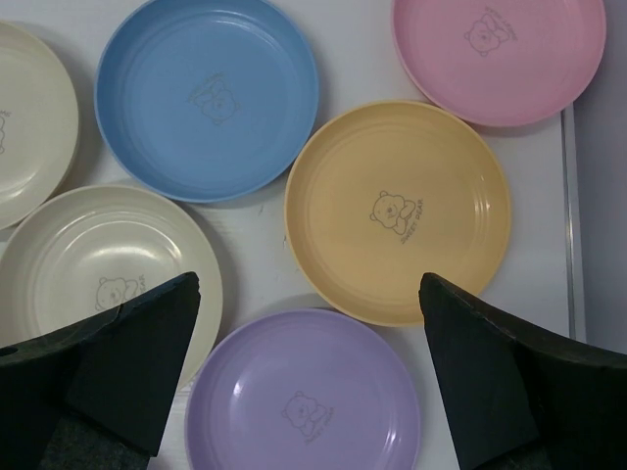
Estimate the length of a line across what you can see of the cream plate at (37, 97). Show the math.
Actual size ≈ 14.8 cm
Opposite edges: (39, 40), (39, 205)
Size in pixels = 205 - 40 = 165 px
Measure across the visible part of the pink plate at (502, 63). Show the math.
Actual size ≈ 17.7 cm
Opposite edges: (403, 63), (599, 63)
Size in pixels = 599 - 403 = 196 px
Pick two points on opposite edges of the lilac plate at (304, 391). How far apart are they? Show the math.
Actual size ≈ 18.9 cm
Opposite edges: (192, 389), (413, 389)
Size in pixels = 413 - 192 = 221 px
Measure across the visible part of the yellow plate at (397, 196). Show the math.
Actual size ≈ 19.6 cm
Opposite edges: (297, 262), (496, 159)
Size in pixels = √((496 - 297)² + (262 - 159)²) = 224 px
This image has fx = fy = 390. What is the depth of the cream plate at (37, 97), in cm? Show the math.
Distance = focal length · actual size / size in pixels = 390 · 14.8 / 165 = 35.0 cm
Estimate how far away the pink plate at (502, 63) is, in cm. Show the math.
Distance = focal length · actual size / size in pixels = 390 · 17.7 / 196 = 35.2 cm
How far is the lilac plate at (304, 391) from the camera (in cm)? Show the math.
Distance = focal length · actual size / size in pixels = 390 · 18.9 / 221 = 33.4 cm
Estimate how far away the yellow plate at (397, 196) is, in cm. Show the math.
Distance = focal length · actual size / size in pixels = 390 · 19.6 / 224 = 34.1 cm
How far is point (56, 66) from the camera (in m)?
0.35
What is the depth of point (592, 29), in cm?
35.5
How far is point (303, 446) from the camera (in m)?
0.34
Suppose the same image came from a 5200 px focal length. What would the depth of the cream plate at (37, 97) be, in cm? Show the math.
Distance = focal length · actual size / size in pixels = 5200 · 14.8 / 165 = 466.4 cm
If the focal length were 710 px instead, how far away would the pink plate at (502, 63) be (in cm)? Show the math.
Distance = focal length · actual size / size in pixels = 710 · 17.7 / 196 = 64.1 cm
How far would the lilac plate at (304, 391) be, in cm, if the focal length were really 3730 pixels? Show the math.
Distance = focal length · actual size / size in pixels = 3730 · 18.9 / 221 = 319.0 cm
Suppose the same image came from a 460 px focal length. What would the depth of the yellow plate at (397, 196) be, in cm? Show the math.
Distance = focal length · actual size / size in pixels = 460 · 19.6 / 224 = 40.2 cm
